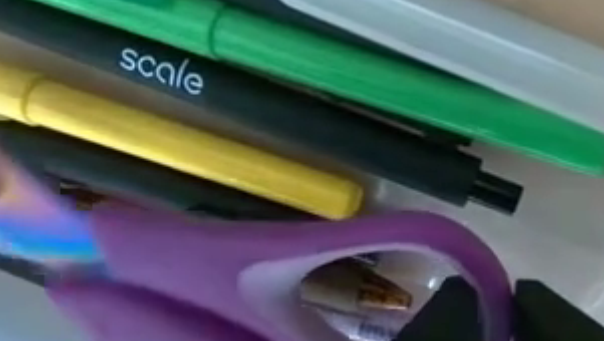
extra camera distance the purple-handled scissors seen at (231, 317) compared to the spot at (462, 325): 0.046 metres.
measured depth of the spot at (306, 209): 0.145 metres.
Euclidean distance the green pen seen at (269, 37) to the spot at (326, 91): 0.014 metres.
